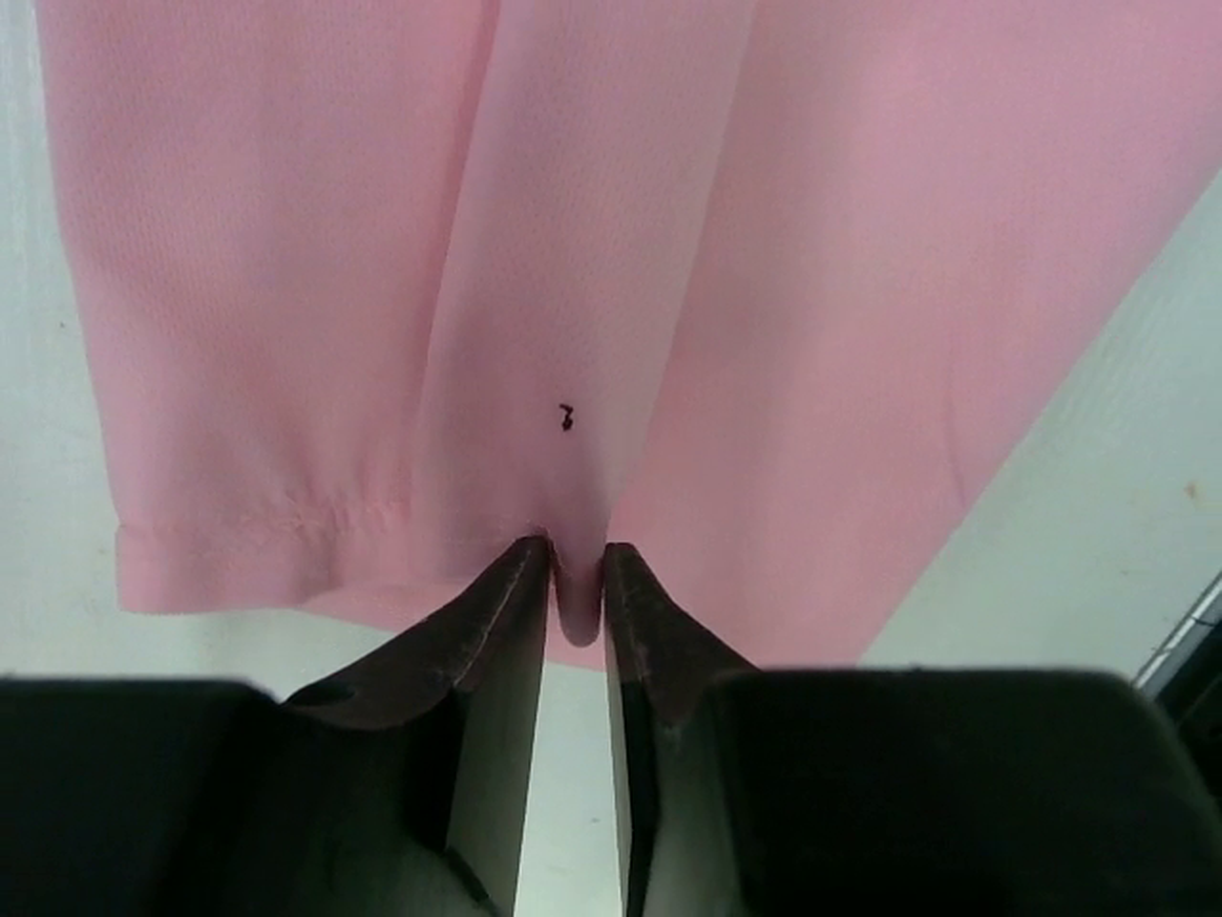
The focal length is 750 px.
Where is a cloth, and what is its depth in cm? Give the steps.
Location: (718, 285)
Opposite edges: (84, 332), (1096, 332)
Apparent size = 1096 − 84 = 1012 px
True size ≈ 20.7 cm
Distance = focal length × true size ÷ apparent size = 750 × 20.7 ÷ 1012 = 15.3 cm
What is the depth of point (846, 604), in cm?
19.3
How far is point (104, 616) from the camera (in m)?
0.174
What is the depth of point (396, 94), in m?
0.131
